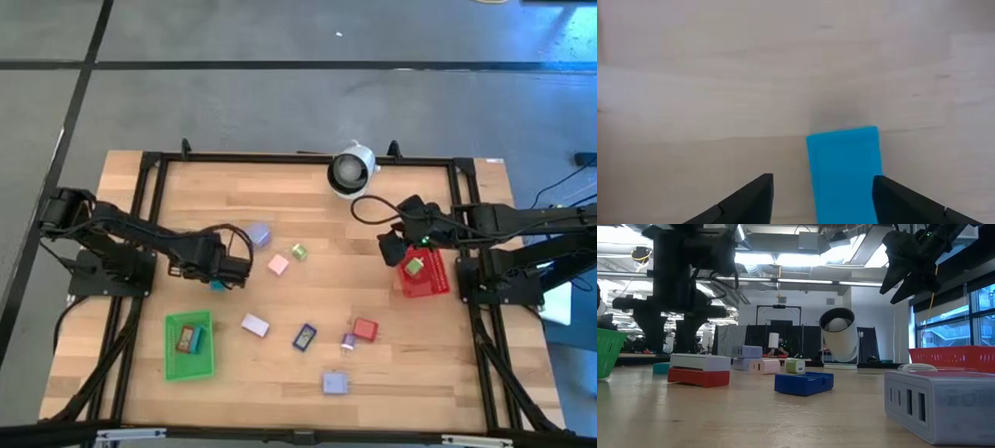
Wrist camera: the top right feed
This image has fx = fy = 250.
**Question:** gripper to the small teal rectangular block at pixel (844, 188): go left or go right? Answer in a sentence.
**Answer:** For alignment with the small teal rectangular block at pixel (844, 188), the direction of travel is right.

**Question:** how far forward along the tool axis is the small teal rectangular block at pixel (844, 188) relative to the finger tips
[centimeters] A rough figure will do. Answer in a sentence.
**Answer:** Counting only the direction the gripper points, the small teal rectangular block at pixel (844, 188) is ahead of the jaw tips by 1cm.

